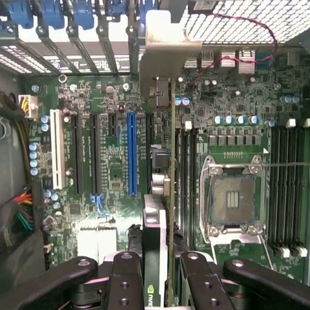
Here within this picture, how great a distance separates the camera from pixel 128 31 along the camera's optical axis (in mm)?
173

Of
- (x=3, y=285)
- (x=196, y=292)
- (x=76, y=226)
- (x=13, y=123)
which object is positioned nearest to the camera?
(x=196, y=292)

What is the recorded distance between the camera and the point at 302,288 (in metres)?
0.084

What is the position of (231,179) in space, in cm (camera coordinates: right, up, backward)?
(8.6, -2.8, -29.4)

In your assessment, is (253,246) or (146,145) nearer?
(146,145)

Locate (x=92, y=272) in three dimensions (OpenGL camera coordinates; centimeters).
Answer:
(-2.3, -4.4, -9.3)

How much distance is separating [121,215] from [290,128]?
21.5 cm

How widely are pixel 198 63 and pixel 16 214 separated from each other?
0.238 m

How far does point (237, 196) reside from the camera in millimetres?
297

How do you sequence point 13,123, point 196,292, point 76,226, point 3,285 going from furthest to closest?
point 76,226 > point 13,123 > point 3,285 > point 196,292

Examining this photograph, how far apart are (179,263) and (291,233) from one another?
25.3cm

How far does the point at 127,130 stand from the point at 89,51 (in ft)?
0.318

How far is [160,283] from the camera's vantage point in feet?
0.414

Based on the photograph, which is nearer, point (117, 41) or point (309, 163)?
point (117, 41)

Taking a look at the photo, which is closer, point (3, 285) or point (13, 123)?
point (3, 285)

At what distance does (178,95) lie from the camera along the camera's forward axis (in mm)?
284

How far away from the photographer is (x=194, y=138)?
0.285 metres

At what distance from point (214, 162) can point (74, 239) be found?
18.2 cm

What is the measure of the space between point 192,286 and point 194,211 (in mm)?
215

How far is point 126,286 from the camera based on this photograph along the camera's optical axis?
8.2 cm

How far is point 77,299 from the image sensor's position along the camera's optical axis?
9.0 cm

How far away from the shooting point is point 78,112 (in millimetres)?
277

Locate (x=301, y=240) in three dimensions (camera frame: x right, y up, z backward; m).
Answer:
(0.174, -0.102, -0.307)
